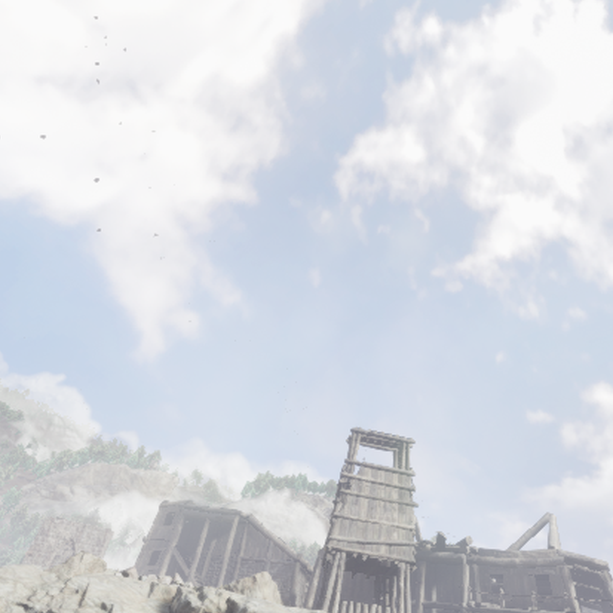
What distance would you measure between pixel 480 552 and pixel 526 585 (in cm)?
280

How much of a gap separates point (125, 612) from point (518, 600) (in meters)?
20.5

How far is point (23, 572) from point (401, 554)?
1357 cm

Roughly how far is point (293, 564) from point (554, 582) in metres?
20.5

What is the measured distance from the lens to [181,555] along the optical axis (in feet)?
128

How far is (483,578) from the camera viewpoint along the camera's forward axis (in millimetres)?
25570

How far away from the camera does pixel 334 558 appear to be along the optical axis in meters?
20.3

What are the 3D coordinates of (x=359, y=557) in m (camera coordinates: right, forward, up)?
(2.52, 20.68, -10.98)

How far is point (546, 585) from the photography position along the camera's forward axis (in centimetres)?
2897

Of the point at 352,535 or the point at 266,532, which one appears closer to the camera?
the point at 352,535

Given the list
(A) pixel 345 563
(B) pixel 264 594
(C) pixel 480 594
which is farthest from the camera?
(C) pixel 480 594

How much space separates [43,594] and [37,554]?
132ft

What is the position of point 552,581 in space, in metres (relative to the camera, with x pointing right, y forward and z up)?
(12.99, 23.75, -14.59)

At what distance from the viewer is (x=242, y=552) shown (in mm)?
39459

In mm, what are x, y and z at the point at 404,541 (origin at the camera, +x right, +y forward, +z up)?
(4451, 20588, -10389)

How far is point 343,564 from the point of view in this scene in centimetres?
2015

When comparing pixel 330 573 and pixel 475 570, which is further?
pixel 475 570

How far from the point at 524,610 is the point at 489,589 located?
11.0 feet

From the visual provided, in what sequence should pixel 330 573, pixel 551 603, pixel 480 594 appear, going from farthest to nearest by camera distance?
pixel 480 594
pixel 551 603
pixel 330 573

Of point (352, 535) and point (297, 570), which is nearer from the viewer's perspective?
point (352, 535)

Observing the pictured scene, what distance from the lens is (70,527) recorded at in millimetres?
49234

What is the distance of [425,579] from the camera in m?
25.0

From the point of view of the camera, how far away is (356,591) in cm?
2830
